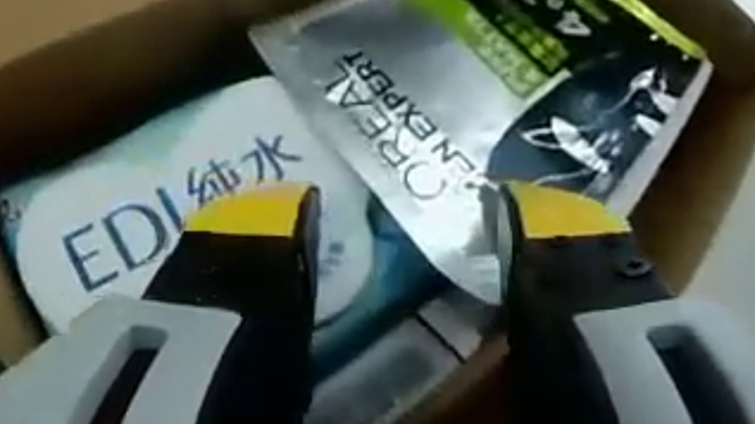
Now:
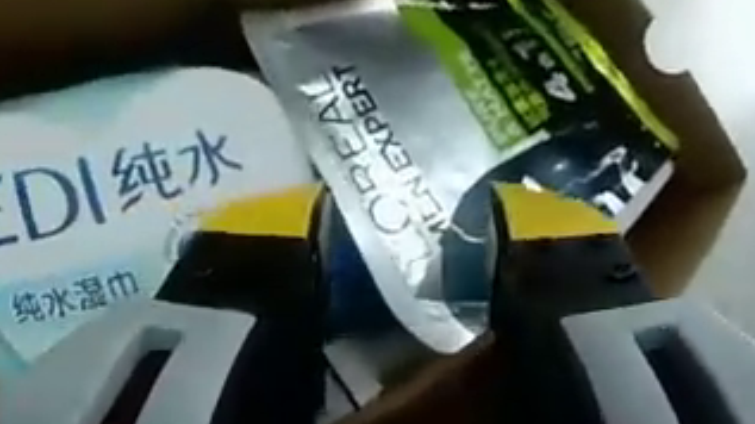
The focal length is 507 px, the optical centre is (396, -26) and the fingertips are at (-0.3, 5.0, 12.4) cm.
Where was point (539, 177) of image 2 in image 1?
[568, 116]
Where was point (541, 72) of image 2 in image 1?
[552, 14]
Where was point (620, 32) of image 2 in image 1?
out of view
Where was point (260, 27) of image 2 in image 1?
[269, 37]
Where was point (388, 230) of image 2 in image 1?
[425, 196]
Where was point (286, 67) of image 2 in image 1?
[299, 68]
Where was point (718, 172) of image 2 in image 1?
[753, 65]
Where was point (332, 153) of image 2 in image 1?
[358, 135]
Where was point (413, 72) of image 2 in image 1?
[422, 44]
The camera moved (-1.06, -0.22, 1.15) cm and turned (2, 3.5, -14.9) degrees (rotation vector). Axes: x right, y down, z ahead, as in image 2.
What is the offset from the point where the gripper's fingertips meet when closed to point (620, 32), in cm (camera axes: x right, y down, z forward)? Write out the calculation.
In image 1: out of view, so can't triangulate
Depth: about 21.9 cm
Right of the camera: about 10.5 cm
Down from the camera: about 2.7 cm
Offset = (right, down, depth) - fingertips = (10.5, 2.7, 21.9) - (-0.3, 5.0, 12.4) = (10.8, -2.3, 9.5) cm
Between the fingers? no
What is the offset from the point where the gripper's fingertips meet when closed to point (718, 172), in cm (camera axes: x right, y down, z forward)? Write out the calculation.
In image 1: (753, 65)
Lens distortion: too large to triangulate
Depth: about 18.2 cm
Right of the camera: about 14.5 cm
Down from the camera: about 8.9 cm
Offset = (right, down, depth) - fingertips = (14.5, 8.9, 18.2) - (-0.3, 5.0, 12.4) = (14.8, 3.9, 5.8) cm
Between the fingers? no
